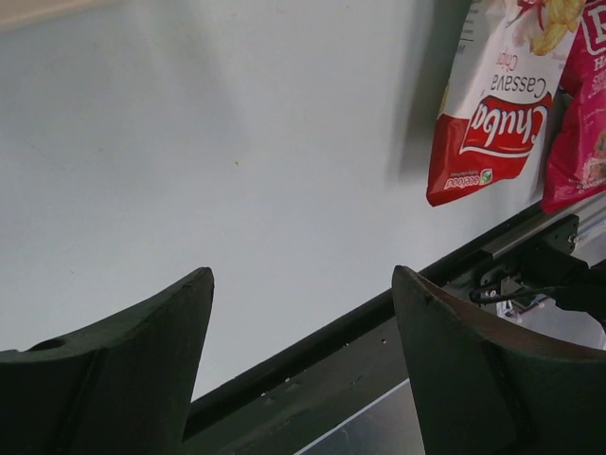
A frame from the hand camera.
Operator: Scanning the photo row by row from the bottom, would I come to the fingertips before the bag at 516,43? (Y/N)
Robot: Y
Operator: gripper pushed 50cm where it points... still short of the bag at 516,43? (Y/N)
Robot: N
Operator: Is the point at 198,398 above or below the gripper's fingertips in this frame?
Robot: Below
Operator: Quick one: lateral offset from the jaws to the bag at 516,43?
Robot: Right 18.6cm
